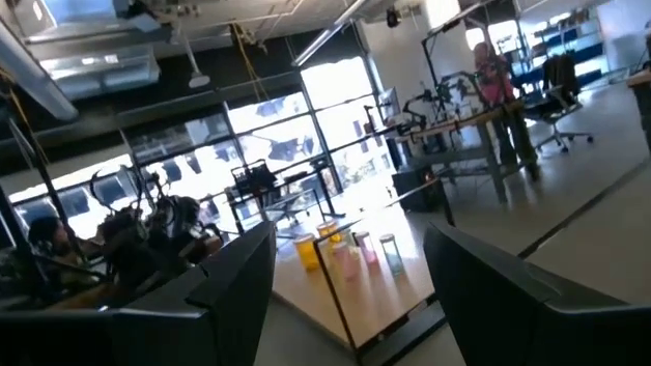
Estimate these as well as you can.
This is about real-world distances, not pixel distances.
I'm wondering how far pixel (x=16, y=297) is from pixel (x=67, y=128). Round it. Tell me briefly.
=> Just about 201 centimetres.
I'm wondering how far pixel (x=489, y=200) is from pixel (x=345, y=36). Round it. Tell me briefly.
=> Just about 258 centimetres.
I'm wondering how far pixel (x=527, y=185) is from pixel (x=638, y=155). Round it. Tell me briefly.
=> Just about 90 centimetres.
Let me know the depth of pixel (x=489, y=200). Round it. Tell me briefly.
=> I'd say 316 centimetres.
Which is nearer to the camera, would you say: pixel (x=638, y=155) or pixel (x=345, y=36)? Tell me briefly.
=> Going with pixel (x=638, y=155).
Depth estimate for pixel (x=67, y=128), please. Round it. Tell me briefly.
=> Looks like 308 centimetres.
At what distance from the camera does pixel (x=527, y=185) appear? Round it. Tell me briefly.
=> Depth: 320 centimetres.
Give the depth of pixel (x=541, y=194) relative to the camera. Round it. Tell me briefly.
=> 287 centimetres from the camera.
